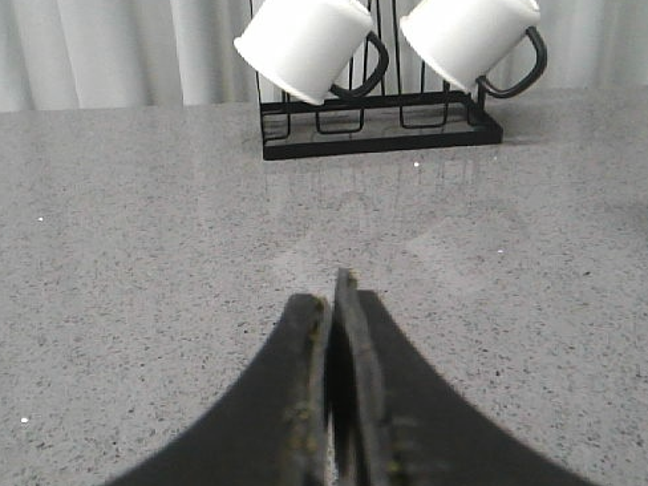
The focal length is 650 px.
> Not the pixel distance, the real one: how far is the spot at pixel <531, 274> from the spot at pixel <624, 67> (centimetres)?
49.3 centimetres
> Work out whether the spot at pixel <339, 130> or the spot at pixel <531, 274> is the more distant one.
the spot at pixel <339, 130>
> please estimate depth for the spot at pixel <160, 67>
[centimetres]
74.9 centimetres
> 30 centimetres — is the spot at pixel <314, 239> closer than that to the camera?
no
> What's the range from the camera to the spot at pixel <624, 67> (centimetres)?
78.0 centimetres
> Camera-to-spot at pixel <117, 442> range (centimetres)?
30.8 centimetres
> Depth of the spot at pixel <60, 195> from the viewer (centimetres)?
54.5 centimetres
